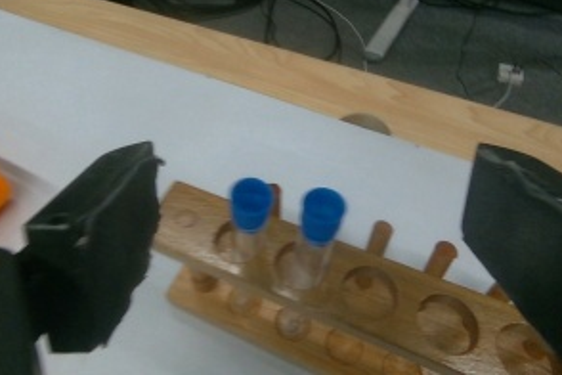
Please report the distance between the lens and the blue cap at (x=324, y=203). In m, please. The depth is 0.152 m.
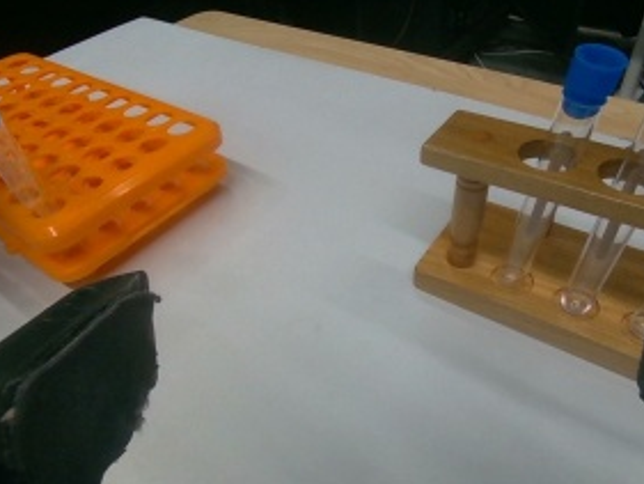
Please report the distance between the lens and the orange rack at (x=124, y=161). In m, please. The depth is 0.282 m.
